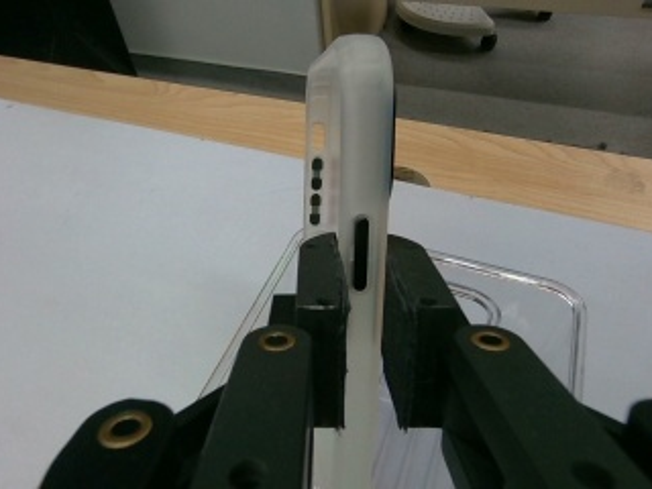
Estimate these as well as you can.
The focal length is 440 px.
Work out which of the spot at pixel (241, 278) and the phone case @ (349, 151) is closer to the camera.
The phone case @ (349, 151).
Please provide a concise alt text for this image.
A black two-fingered gripper holds a pale, slim object upright above a white tabletop with a light wood edge.
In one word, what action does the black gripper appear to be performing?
Grasping
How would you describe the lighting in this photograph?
The scene is lit by fairly even, soft indoor light without harsh shadows.
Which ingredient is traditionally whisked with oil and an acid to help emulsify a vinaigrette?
Mustard
